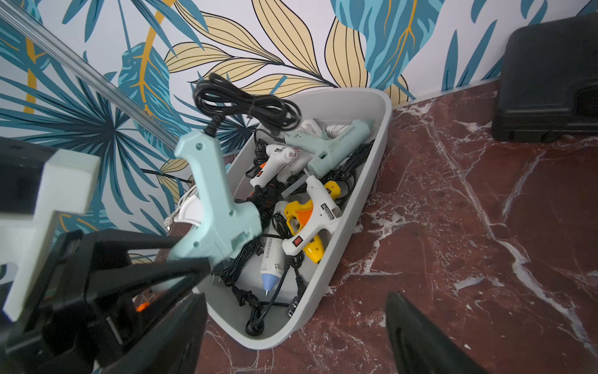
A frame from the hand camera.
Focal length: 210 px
end effector lateral offset to the white glue gun located at [325, 218] = Right 0.048 m
forward reach from the fingertips to the white glue gun located at [325, 218] = 0.220 m
gripper lateral delta to the mint hot melt glue gun located at [216, 239] = Left 0.072 m
the mint hot melt glue gun located at [216, 239] observed depth = 0.193 m
